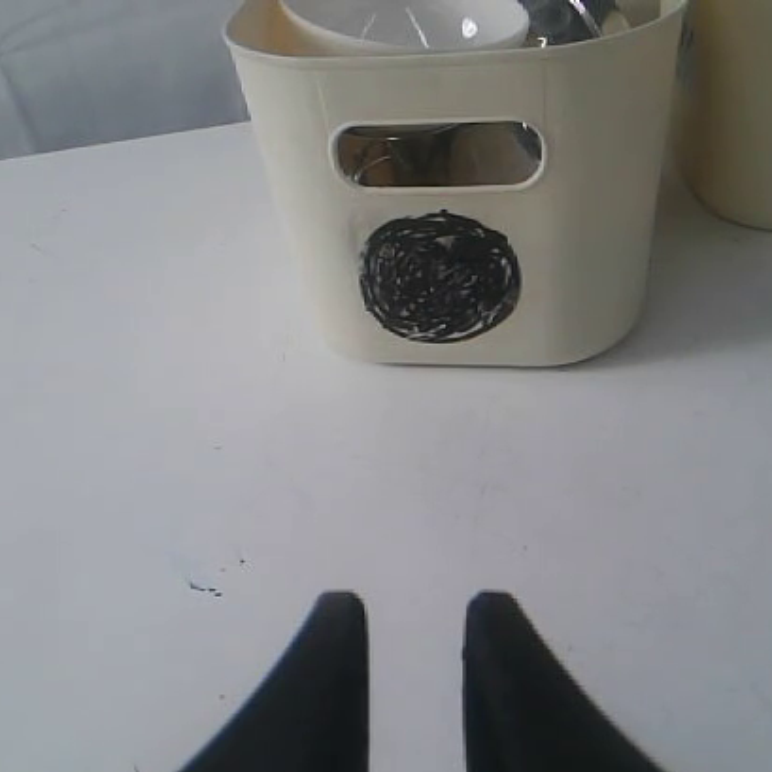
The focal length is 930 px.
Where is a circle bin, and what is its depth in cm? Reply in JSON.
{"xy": [512, 263], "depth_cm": 37.8}
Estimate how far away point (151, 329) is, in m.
0.486
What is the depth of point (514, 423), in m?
0.395
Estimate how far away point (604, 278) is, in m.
0.391
